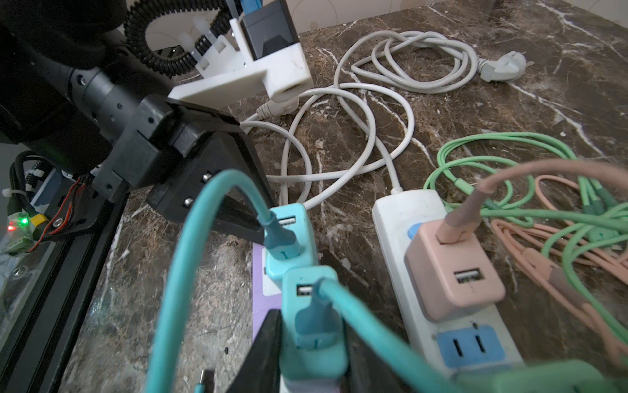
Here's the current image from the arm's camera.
the spot at pixel (x=74, y=94) camera distance (metres) ... 0.137
farther-by the spot at pixel (x=111, y=242) vs the spot at pixel (x=420, y=230) (metres) ... 0.111
Distance (the spot at pixel (x=420, y=230), the spot at pixel (x=477, y=106)) (metres) ... 0.239
distance camera to the spot at pixel (x=488, y=72) (metres) ... 0.278
the spot at pixel (x=317, y=63)–the spot at pixel (x=111, y=242) distance (metres) ... 0.359
